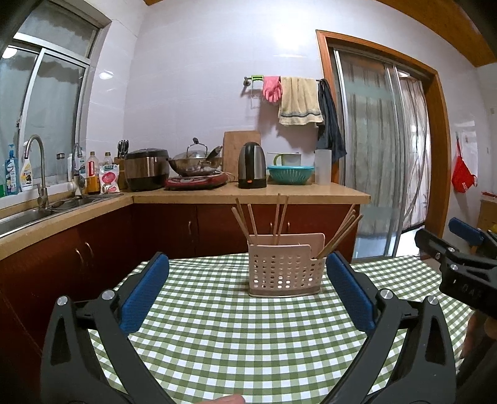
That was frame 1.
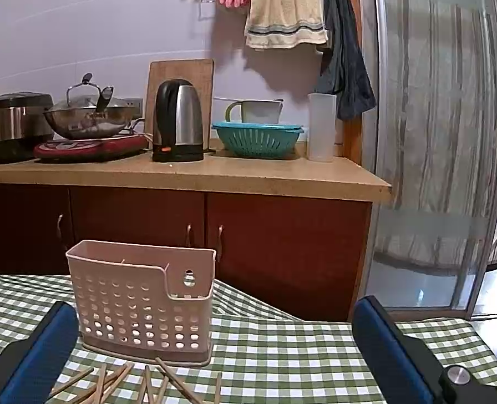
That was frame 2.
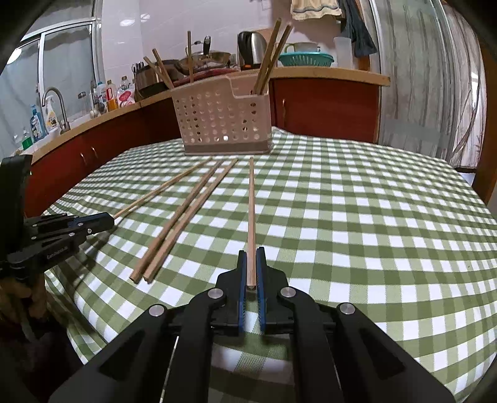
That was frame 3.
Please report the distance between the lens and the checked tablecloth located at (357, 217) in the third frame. 17 cm
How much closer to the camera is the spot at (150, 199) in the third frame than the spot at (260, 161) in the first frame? 69 cm
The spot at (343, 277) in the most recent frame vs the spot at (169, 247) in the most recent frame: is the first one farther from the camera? no
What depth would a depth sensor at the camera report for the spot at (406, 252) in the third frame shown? 12 cm
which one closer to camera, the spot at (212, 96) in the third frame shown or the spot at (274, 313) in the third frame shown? the spot at (274, 313) in the third frame shown
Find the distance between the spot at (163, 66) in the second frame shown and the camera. 123 cm
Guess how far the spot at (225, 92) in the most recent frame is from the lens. 27 cm
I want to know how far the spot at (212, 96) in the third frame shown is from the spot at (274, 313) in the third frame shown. 33 cm
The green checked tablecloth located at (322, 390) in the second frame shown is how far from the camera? 37 cm
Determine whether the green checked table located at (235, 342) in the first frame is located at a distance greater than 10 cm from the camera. yes
